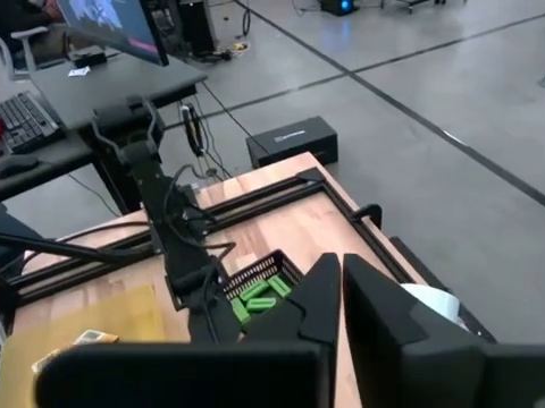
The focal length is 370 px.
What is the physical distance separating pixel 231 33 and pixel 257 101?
6.584 ft

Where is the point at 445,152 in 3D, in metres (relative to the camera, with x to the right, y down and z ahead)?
(1.180, -0.352, 2.401)

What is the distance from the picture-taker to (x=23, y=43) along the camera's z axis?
2.333 meters

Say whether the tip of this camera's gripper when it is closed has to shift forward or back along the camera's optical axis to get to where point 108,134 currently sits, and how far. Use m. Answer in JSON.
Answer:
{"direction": "forward", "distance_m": 0.430}

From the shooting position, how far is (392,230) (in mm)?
1965

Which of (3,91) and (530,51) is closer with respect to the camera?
(530,51)

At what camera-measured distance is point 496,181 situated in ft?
6.949

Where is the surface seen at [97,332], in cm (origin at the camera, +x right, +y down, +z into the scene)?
(-33.0, 24.4, 72.2)

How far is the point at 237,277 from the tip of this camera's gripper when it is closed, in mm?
633

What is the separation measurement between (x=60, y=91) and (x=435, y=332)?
152.8 centimetres

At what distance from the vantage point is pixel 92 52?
1478 mm

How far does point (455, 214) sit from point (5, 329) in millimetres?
1976

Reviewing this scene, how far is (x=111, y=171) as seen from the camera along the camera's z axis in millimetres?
1207

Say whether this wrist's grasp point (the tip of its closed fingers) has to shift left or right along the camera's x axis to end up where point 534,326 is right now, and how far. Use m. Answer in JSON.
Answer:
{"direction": "right", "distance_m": 1.081}

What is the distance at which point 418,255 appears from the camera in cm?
181.2

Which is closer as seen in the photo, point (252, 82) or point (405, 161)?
point (405, 161)

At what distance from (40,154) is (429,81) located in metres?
3.082

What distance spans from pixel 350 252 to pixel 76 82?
3.848 ft

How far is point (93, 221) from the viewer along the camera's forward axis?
7.679ft

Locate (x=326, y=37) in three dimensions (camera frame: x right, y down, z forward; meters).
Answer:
(0.655, -2.000, 4.369)

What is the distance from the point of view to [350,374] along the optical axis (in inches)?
23.25

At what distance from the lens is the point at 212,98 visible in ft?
11.659

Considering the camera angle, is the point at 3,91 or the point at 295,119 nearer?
the point at 295,119

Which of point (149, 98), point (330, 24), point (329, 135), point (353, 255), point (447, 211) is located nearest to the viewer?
point (353, 255)

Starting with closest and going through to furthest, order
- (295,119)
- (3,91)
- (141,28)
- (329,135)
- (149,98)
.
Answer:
(141,28)
(149,98)
(329,135)
(295,119)
(3,91)

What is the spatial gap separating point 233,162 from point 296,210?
1.842m

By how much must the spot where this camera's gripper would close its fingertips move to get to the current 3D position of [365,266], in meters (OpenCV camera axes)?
(0.003, -0.003, -0.016)
